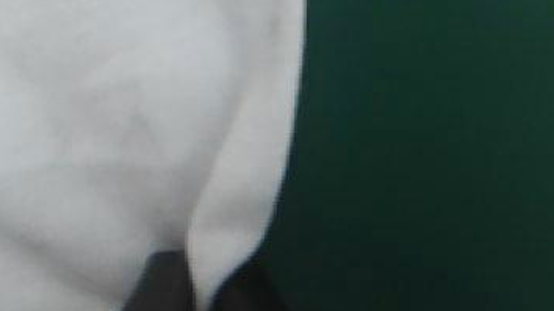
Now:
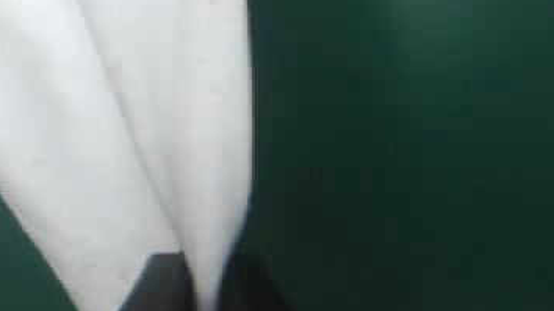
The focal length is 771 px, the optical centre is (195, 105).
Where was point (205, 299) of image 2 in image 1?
moved
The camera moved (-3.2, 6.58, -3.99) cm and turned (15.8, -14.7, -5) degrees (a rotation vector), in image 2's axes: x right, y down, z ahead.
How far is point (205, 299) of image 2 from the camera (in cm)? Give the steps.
Match in image 1: it moved, so can't triangulate
Depth by eye ~ 11.0 cm
